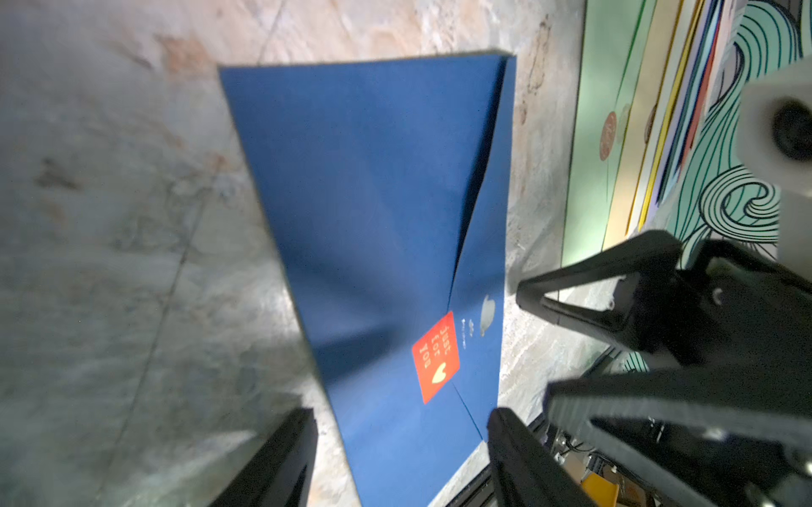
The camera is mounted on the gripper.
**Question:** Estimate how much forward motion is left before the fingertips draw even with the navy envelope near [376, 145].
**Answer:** 3.0 cm ahead.

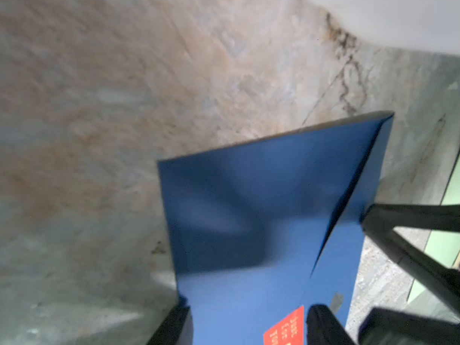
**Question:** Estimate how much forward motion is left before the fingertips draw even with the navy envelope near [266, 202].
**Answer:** 2.0 cm ahead.

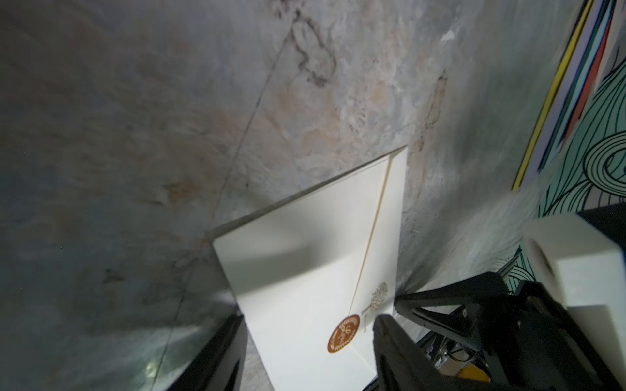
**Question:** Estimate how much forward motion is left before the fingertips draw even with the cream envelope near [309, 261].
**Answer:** 2.4 cm ahead.

